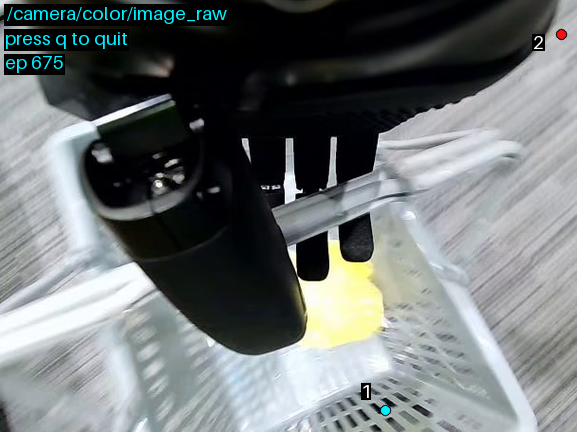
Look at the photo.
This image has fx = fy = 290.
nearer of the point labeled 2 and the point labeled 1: the point labeled 1
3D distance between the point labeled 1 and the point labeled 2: 103.2 cm
